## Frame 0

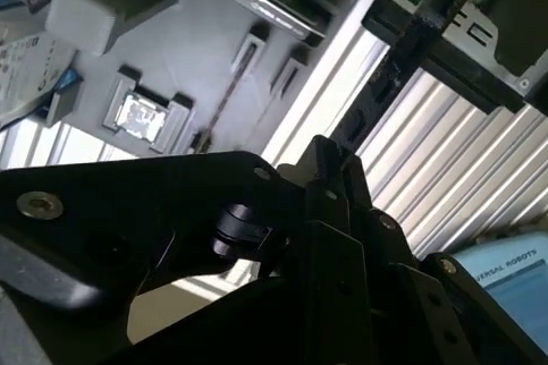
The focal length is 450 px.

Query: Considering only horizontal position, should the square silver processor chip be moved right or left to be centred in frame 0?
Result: right
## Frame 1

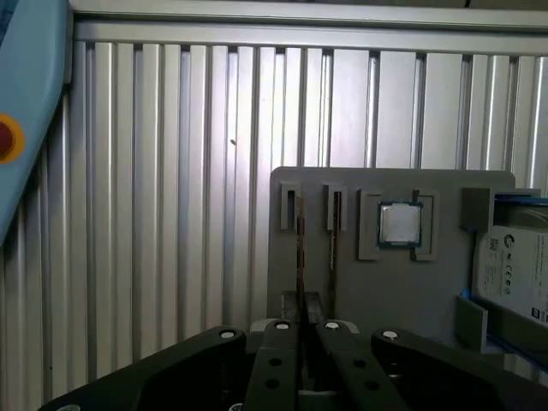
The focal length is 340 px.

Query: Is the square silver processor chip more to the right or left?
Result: right
